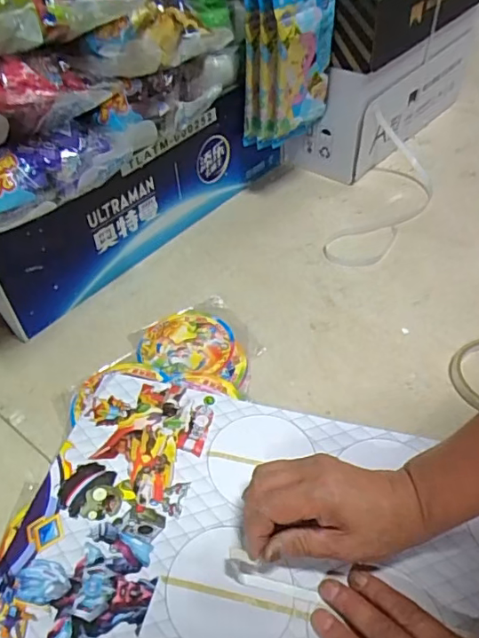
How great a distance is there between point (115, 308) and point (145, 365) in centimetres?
9.9

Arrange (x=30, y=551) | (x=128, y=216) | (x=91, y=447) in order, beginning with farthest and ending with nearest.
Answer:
(x=128, y=216), (x=91, y=447), (x=30, y=551)

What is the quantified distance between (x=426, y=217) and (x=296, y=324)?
242 millimetres

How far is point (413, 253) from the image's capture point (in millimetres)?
624

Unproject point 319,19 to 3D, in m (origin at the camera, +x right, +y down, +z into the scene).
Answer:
(0.087, -0.327, 0.594)

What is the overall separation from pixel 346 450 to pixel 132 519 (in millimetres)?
183

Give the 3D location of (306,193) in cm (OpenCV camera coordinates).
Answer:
(8.9, -16.9, 72.8)

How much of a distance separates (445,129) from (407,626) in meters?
0.736

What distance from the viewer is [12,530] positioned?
0.410 m

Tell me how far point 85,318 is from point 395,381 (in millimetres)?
331

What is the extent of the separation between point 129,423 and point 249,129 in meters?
0.417

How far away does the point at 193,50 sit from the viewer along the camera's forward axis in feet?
1.743

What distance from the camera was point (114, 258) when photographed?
0.614m

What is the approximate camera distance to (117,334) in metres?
0.554

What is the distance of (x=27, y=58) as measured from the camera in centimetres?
41.6

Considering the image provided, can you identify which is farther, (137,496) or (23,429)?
(23,429)

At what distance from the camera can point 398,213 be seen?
0.688 metres

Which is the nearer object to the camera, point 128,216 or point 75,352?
point 75,352

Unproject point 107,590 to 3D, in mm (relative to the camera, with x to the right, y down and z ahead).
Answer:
(-93, 192, 367)

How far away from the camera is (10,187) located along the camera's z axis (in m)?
0.417

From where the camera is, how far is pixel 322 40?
0.608 meters

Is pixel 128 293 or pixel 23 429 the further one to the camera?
pixel 128 293

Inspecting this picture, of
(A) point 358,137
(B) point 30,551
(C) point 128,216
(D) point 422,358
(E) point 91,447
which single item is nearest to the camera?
(B) point 30,551
